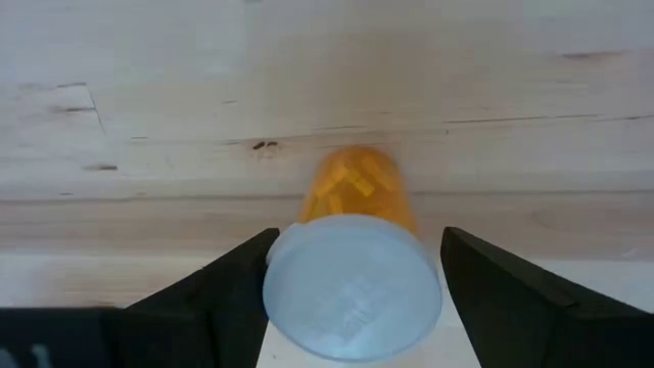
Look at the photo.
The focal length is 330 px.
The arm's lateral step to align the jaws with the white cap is 0.2 inches left.
